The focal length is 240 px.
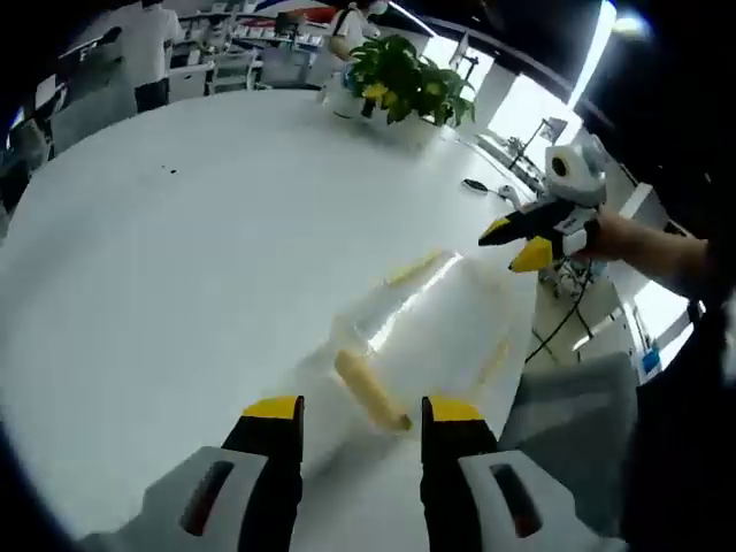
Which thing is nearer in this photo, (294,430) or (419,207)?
(294,430)

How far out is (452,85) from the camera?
17.93 inches

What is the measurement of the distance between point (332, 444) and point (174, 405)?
0.134 metres

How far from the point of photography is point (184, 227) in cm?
22.9

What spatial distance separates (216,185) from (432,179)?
0.481 metres

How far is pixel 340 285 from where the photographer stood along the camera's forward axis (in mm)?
263

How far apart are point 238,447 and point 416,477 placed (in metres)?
0.184

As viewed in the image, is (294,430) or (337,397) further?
(337,397)

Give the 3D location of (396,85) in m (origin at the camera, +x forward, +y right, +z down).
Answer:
(0.469, 0.077, -0.510)

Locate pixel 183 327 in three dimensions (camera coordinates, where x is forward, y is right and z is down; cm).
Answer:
(17.1, -16.3, 3.8)

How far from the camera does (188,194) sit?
26.0cm

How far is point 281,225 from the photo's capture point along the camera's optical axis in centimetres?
28.4

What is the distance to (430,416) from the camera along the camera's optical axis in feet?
0.285

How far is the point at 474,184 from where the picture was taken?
65.1 centimetres

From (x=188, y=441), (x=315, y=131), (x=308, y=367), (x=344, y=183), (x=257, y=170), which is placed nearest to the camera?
(x=188, y=441)

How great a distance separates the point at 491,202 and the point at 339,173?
19.21 inches

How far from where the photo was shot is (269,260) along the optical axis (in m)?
0.249
